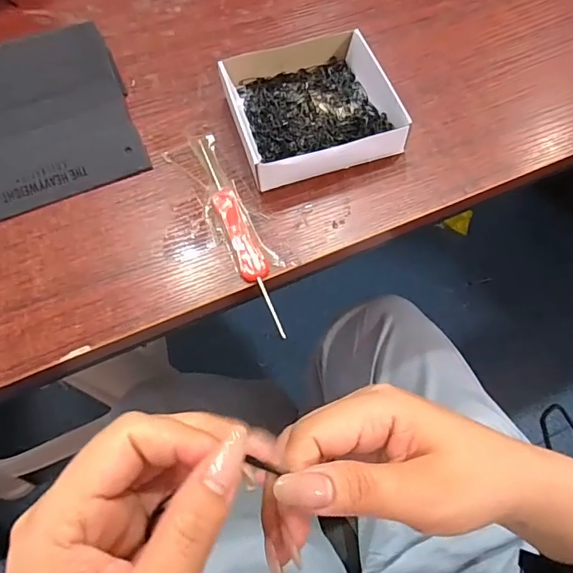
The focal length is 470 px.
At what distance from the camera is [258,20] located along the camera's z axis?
37.4 centimetres

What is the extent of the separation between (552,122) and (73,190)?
331 millimetres

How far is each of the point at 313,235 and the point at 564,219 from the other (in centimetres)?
101.6

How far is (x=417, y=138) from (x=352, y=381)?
26.9 centimetres

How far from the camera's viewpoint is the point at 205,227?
29.6 cm

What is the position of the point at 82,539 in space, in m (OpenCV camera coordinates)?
(-0.059, 0.073, 0.149)

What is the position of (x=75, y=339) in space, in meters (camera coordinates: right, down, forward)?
(-0.116, 0.028, 0.272)

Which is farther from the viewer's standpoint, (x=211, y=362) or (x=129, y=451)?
(x=211, y=362)

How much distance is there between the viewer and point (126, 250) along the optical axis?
0.293 meters

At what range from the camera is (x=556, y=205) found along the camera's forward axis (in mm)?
1068

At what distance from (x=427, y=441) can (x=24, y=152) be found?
0.299m

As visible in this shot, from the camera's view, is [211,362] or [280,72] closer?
[280,72]

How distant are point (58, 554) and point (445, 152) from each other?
0.290m

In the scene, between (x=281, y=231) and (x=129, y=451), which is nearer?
(x=129, y=451)

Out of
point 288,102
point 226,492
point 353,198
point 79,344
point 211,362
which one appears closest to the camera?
point 226,492

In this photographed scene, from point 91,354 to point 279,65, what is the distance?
0.237 metres

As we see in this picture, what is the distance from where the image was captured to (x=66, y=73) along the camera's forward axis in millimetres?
331

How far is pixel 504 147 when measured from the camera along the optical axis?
12.16 inches

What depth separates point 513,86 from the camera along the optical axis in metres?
0.329

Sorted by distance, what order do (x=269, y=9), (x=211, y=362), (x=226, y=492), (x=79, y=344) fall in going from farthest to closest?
1. (x=211, y=362)
2. (x=269, y=9)
3. (x=79, y=344)
4. (x=226, y=492)

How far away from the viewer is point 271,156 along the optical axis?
30.6 cm

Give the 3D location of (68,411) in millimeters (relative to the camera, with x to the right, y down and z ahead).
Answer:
(-449, 253, 1031)

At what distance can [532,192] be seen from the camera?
3.600 ft
